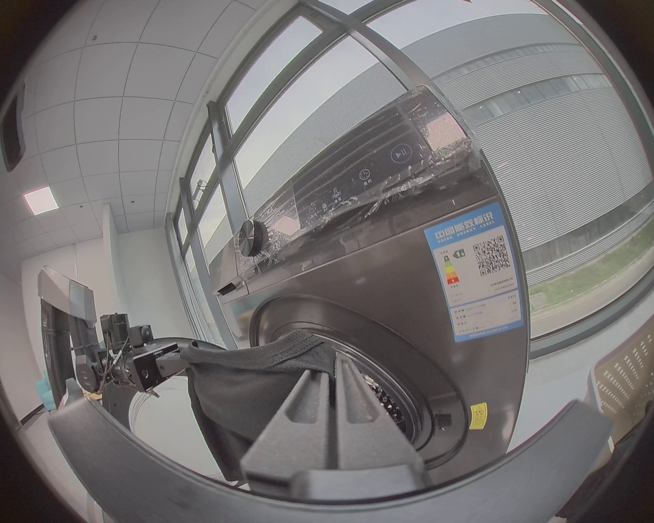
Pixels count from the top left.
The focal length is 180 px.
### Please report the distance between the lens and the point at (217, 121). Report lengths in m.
1.439 metres

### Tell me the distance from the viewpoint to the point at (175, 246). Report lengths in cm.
301.2 centimetres

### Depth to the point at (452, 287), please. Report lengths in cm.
13.3 centimetres

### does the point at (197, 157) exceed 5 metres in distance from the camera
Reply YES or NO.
NO

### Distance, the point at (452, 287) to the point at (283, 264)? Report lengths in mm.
203 millimetres

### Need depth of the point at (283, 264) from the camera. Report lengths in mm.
243 millimetres

